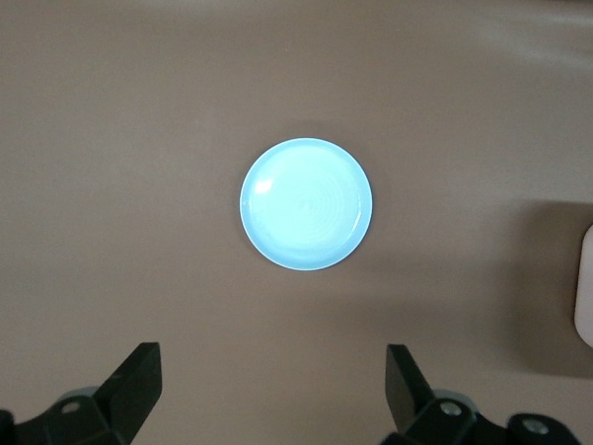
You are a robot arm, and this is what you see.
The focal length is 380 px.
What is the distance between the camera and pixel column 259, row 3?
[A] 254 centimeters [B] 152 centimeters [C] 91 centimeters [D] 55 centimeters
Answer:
D
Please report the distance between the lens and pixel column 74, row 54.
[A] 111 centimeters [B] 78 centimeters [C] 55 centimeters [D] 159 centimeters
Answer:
C
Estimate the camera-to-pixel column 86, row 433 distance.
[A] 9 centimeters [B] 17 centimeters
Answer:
A
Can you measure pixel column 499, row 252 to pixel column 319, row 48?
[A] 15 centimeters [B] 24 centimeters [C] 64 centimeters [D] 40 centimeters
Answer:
D
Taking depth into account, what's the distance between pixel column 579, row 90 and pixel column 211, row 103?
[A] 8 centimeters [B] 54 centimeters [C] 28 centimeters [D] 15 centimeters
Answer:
B
